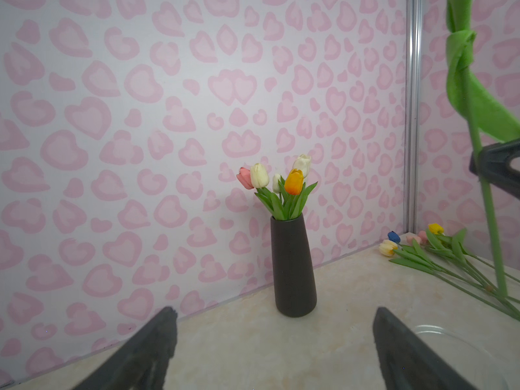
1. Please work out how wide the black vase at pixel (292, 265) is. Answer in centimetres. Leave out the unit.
8.4
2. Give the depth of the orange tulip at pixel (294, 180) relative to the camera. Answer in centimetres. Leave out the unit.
37.8
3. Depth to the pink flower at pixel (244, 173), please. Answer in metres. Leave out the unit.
0.441
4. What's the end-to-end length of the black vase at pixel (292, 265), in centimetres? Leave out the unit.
20.4
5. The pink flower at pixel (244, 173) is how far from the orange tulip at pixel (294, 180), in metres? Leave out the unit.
0.114
